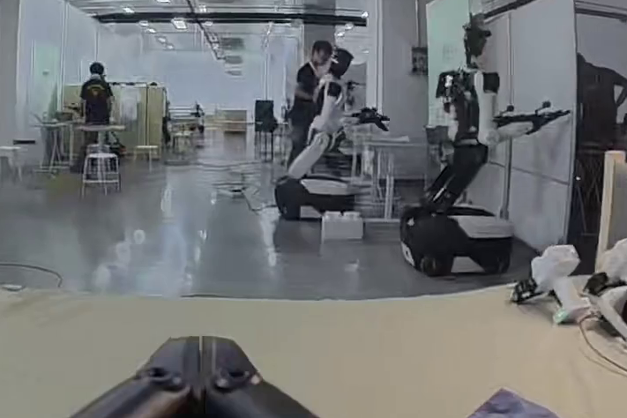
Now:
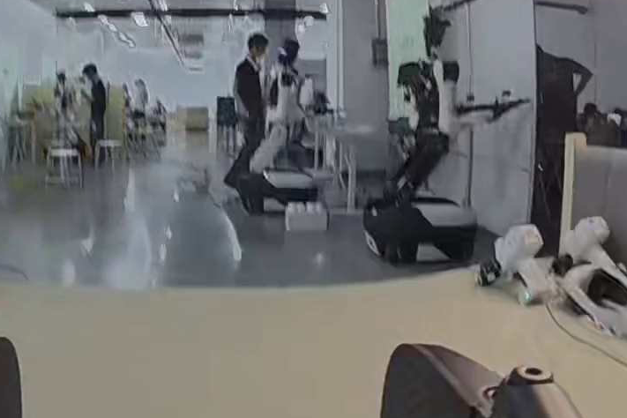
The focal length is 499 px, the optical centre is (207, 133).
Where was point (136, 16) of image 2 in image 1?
[176, 20]
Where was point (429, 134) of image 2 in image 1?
[468, 145]
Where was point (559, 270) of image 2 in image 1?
[594, 289]
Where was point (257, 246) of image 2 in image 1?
[292, 252]
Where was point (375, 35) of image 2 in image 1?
[415, 43]
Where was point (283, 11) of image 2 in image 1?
[323, 17]
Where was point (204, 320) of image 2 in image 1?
[237, 332]
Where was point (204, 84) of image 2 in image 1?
[243, 88]
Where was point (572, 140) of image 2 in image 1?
[612, 158]
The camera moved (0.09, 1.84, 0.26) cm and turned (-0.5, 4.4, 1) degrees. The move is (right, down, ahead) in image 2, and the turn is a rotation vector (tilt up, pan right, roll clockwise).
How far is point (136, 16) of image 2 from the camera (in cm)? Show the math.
In image 1: (176, 20)
Lens distortion: small
Without the rotation = (176, 20) rotated by (0.5, -4.4, -1) degrees = (135, 15)
Shift in x = 135 - 136 = -1 px, too small to triangulate
Estimated depth ≈ 775.7 cm
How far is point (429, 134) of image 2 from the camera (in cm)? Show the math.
In image 1: (468, 145)
Lens distortion: too large to triangulate
Estimated depth ≈ 287.3 cm
